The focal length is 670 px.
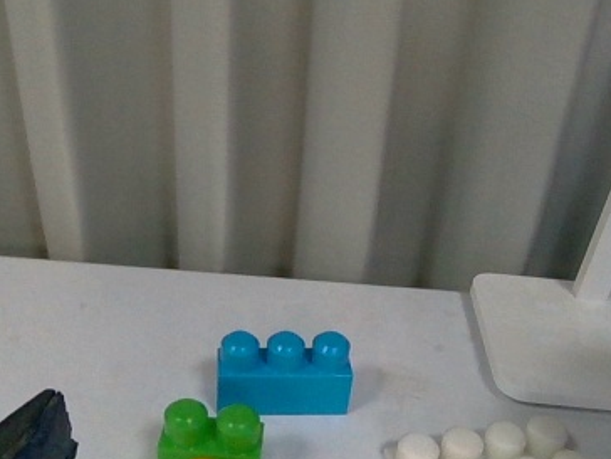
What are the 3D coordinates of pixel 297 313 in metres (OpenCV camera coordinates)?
(-0.007, 0.077, 0.606)

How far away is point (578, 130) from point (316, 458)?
0.399 m

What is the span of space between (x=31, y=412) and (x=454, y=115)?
1.979 feet

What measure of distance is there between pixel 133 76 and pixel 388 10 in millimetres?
239

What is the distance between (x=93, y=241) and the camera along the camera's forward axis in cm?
68.7

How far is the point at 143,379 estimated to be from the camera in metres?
0.509

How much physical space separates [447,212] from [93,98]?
361mm

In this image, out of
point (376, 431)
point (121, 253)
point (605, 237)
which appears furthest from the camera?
point (121, 253)

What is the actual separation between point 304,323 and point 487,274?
0.637ft

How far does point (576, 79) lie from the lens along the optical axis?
0.606 meters

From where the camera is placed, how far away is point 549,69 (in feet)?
1.965

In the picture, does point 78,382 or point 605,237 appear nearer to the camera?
point 78,382

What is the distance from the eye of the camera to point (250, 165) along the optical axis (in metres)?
0.666

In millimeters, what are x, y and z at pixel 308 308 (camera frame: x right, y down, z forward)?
(2, 74, 616)

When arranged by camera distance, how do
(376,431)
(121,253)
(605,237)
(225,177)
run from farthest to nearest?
1. (121,253)
2. (225,177)
3. (605,237)
4. (376,431)

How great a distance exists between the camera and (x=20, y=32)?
1.927 feet

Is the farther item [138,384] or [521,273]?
[521,273]

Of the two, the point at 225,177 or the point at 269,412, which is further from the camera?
the point at 225,177

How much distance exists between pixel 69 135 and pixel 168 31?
132mm

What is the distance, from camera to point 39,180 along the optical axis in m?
0.658

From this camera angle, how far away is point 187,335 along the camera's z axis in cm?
56.2

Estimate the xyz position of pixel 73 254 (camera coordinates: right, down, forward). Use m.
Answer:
(-0.242, 0.027, 0.688)

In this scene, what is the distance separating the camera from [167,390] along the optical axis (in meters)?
0.499
